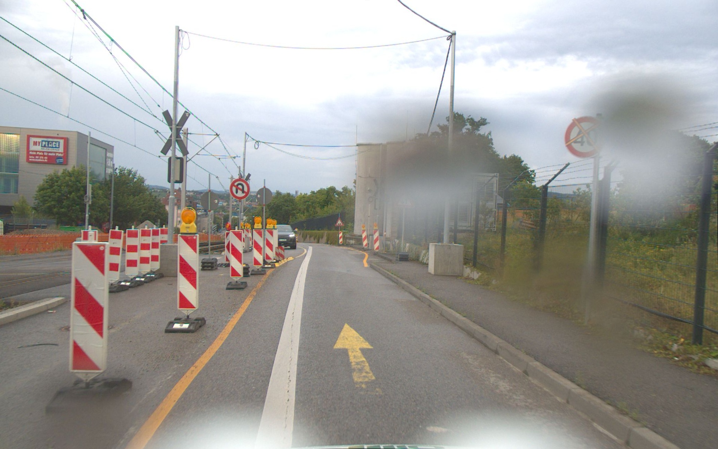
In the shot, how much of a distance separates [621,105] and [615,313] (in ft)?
9.31

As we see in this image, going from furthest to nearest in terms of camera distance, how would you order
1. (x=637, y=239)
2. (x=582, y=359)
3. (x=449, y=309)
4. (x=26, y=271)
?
(x=26, y=271)
(x=637, y=239)
(x=449, y=309)
(x=582, y=359)

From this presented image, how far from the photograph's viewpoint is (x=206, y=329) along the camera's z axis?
861 centimetres

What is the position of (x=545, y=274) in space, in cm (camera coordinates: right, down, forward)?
(359, 102, 1204)

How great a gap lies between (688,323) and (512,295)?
5.70m

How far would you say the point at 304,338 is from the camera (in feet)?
26.3

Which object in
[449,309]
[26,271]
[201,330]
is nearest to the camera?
[201,330]

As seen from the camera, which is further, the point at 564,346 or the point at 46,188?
the point at 46,188

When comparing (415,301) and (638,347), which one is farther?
(415,301)

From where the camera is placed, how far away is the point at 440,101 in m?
20.8

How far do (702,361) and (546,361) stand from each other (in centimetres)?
164

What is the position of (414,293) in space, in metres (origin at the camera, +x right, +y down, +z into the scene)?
(1.08, 1.50, 13.08)

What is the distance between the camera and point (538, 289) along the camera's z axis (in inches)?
455

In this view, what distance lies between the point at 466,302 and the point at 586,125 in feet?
12.7

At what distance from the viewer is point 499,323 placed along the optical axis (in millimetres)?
8961

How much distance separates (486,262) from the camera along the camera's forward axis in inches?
720

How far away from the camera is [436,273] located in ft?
56.6

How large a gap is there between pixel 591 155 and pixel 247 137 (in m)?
29.2

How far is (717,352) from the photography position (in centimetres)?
643

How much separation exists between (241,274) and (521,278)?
6.27 metres

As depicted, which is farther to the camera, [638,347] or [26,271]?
[26,271]

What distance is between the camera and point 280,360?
267 inches

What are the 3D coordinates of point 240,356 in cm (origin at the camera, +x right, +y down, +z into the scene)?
(-144, 149, 698)
